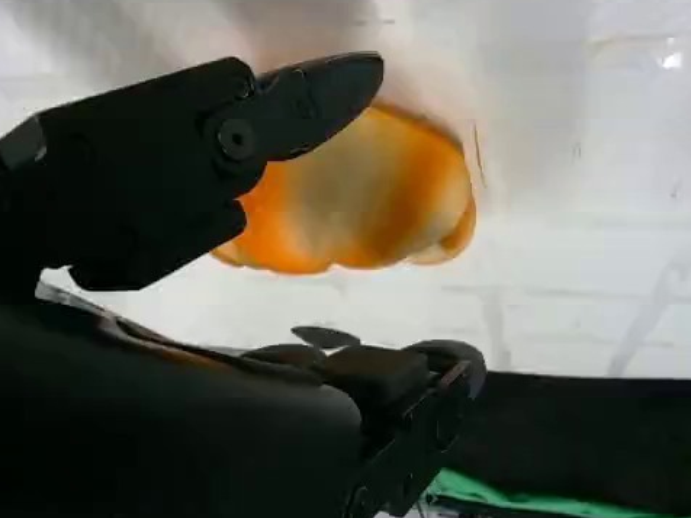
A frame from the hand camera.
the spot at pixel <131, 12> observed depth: 15.7 centimetres.
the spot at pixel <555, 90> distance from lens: 15.8 centimetres.
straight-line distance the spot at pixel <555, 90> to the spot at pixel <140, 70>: 12.6 centimetres.
